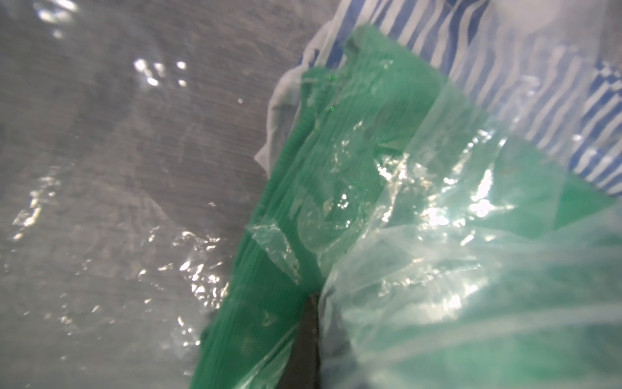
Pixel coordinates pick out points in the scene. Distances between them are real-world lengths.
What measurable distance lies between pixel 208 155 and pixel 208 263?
47 millimetres

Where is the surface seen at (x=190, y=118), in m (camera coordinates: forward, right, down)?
(0.090, -0.050, -0.028)

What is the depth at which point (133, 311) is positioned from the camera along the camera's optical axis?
0.319 ft

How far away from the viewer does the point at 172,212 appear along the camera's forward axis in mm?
95

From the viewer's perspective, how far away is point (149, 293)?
9.8 cm

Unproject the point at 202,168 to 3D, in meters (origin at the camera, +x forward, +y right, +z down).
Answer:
(0.094, -0.047, -0.009)

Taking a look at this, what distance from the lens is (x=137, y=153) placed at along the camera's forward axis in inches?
3.47

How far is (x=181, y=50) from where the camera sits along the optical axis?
85 millimetres

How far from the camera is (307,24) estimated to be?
9.1 cm

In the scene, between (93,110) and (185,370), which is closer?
(93,110)

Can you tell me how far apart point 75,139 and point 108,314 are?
70mm

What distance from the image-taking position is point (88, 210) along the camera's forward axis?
8.8cm

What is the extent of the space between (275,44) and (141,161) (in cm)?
7.1

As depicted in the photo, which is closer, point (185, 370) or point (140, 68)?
point (140, 68)

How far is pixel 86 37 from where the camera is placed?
0.259 feet

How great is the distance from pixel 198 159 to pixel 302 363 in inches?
3.18

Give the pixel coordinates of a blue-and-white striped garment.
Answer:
(504, 67)
